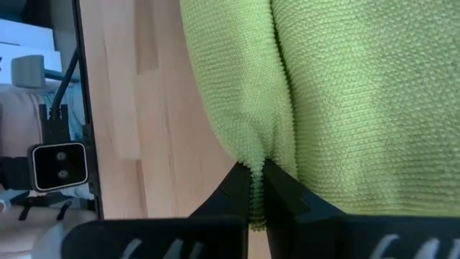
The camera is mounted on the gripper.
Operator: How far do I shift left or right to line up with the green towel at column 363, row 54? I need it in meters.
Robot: right by 0.041
